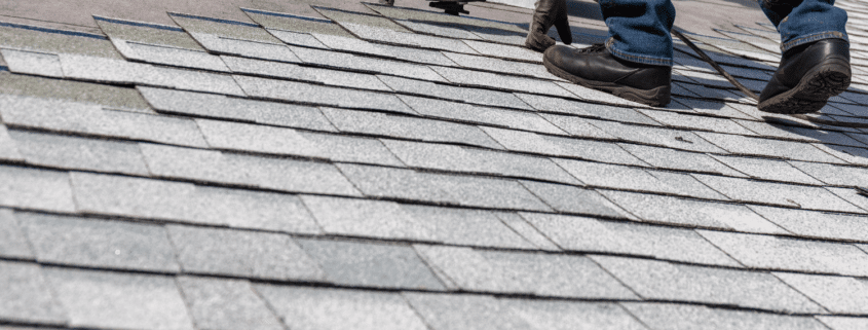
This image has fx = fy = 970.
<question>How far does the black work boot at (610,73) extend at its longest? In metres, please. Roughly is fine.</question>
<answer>0.3 m.</answer>
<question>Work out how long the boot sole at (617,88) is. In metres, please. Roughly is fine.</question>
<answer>0.3 m.</answer>
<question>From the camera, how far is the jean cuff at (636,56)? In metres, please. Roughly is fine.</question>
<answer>2.1 m.</answer>
